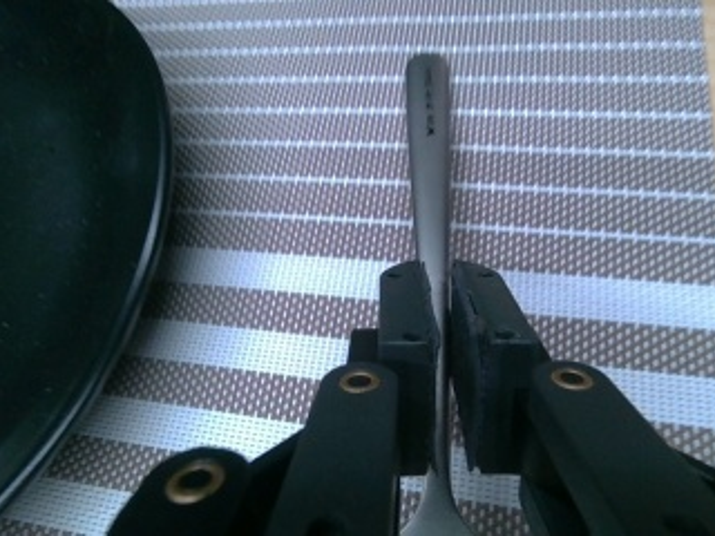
Input: For the spot at (441, 206) and the round black plate near (25, 244), which is farther from the camera? Tell me briefly.
Output: The round black plate near (25, 244), by depth.
Input: What is the depth value of the spot at (130, 72)? Tell me briefly.
Output: The camera is 0.147 m from the spot at (130, 72).
Input: How far does the camera sit from the spot at (126, 487)? Tell me briefly.
Output: Its depth is about 0.130 m.
Input: depth from camera for the spot at (497, 215)
Tell me briefly.
Output: Looks like 0.131 m.
Input: Please compute the straight-line distance between the spot at (258, 231) and the round black plate near (25, 244). Tell me briefly.
Output: That's roughly 0.071 m.
Input: What's the distance to the spot at (144, 170) from the camera position? Tell me briefly.
Output: Looks like 0.136 m.
Input: Taking depth into account, what's the distance between the spot at (130, 72) and the spot at (126, 487)? Tell me briefly.
Output: The distance is about 0.116 m.
Input: Quick one: depth of the spot at (593, 27)? Tell me briefly.
Output: 0.144 m or so.
